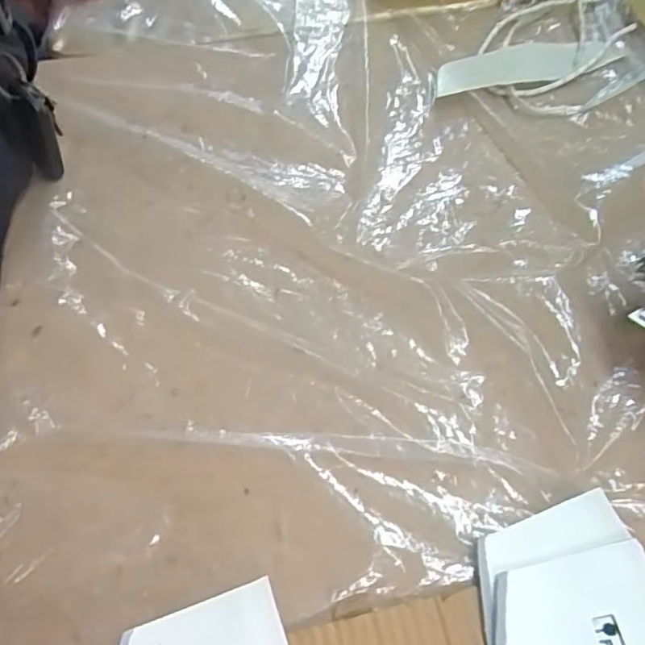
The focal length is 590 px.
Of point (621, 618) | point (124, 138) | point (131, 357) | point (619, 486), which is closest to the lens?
point (621, 618)

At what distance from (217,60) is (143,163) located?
0.130m

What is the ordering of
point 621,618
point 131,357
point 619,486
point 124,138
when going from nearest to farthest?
1. point 621,618
2. point 619,486
3. point 131,357
4. point 124,138

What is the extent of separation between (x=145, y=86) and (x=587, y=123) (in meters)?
0.363

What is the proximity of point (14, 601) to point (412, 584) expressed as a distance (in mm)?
197

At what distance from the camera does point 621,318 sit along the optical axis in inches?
14.63

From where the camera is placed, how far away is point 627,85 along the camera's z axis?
471 mm

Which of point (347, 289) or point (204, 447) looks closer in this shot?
point (204, 447)

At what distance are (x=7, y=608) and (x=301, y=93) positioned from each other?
1.353ft

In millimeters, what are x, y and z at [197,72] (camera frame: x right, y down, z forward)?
(-107, -215, 508)

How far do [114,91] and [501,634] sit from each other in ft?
1.580

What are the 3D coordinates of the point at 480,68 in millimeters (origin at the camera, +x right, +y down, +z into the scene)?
(130, -209, 486)

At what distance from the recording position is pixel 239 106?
48.1 centimetres

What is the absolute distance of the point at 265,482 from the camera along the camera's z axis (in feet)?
1.046

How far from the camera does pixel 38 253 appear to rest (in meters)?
0.405

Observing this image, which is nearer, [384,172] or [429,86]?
[384,172]

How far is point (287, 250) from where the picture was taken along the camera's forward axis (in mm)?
404

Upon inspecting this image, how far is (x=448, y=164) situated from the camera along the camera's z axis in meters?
0.445

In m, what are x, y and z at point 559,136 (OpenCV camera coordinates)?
(0.184, -0.144, 0.457)

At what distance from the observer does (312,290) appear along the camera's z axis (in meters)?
0.391

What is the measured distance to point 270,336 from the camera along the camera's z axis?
37.2 centimetres

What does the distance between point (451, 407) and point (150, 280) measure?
0.211 meters

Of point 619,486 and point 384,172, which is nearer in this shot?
point 619,486
